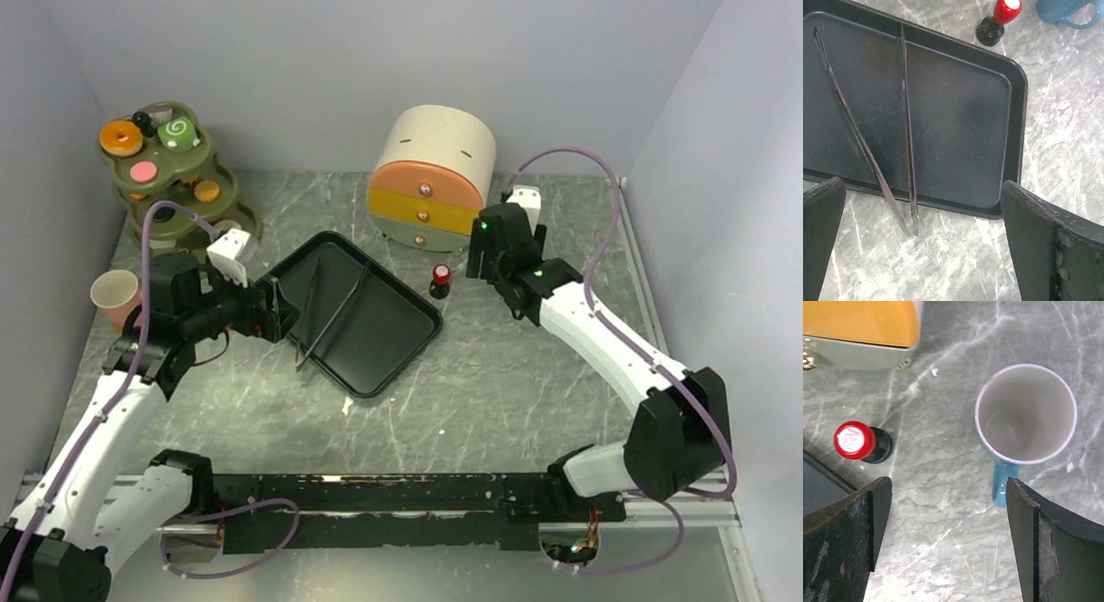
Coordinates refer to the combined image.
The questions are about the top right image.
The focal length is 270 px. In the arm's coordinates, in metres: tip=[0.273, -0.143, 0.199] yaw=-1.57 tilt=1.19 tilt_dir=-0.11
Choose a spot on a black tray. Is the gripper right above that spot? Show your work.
Black tray: at (968, 112)
Where the gripper would land: (883, 210)
Offset right in the image ≈ 0.112 m
Offset up in the image ≈ 0.142 m
Image right, in the arm's axes = (cos(yaw), sin(yaw)) = (cos(-1.57), sin(-1.57)) = (0.001, -1.000)
Image up, in the arm's axes = (-sin(yaw), cos(yaw)) = (1.000, 0.001)
Move = offset right × image right + offset up × image up = 0.112 × (0.001, -1.000) + 0.142 × (1.000, 0.001) = (0.142, -0.112) m
New position = tip + move = (0.273, -0.143) + (0.142, -0.112) = (0.415, -0.255) m
Length of the move = √(0.142² + (-0.112)²) = 0.181 m
Lined up (within 0.02 m)? 0.181 ≥ 0.02, so no
